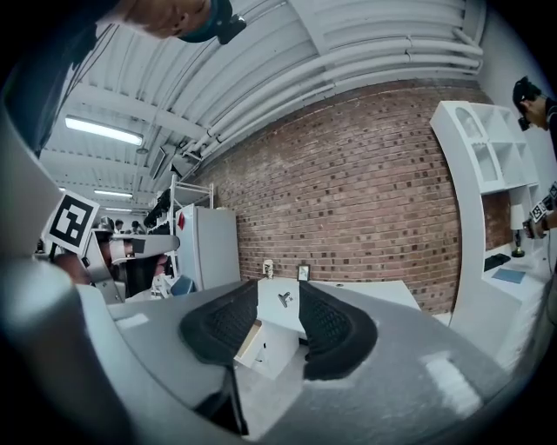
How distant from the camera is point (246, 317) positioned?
9.1cm

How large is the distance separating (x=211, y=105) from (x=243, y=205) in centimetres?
142.9

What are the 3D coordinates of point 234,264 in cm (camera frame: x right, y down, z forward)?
(-47.9, 52.7, 139.5)

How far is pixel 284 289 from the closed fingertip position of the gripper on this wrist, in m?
0.96

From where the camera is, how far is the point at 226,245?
134.4cm

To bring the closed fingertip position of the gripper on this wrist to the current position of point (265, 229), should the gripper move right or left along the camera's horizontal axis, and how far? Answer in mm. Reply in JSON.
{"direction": "left", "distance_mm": 110}

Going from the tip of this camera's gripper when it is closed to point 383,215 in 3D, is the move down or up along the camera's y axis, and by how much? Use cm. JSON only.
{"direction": "up", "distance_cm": 6.7}

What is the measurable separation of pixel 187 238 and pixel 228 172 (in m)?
1.08

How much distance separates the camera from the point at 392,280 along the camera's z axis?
28.74 inches

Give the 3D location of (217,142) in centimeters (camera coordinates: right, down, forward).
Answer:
(-81.5, -102.2, 155.6)

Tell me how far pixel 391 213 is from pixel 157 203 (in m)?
2.80

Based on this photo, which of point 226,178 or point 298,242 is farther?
point 226,178

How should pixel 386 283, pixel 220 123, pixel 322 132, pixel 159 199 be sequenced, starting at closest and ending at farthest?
pixel 386 283, pixel 322 132, pixel 220 123, pixel 159 199

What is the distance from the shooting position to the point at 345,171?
3.142ft

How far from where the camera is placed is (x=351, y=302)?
0.216 feet

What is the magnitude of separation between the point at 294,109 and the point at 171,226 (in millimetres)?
1934

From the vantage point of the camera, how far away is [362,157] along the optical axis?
2.906 ft

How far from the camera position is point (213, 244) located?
1.21 m

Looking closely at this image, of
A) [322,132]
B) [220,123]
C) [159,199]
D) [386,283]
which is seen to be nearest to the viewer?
[386,283]

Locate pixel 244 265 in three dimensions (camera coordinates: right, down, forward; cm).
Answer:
(-38.5, 57.2, 150.0)

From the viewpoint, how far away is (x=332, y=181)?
1.01 metres

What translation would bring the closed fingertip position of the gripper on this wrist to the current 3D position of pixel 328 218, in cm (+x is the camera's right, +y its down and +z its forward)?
(42.4, -4.8, 91.9)

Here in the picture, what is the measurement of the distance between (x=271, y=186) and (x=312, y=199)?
473mm

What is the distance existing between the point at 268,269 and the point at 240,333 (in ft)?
3.83

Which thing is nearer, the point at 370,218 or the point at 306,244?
the point at 370,218

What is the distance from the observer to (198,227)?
109.5 cm

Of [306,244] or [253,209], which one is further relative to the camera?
[253,209]
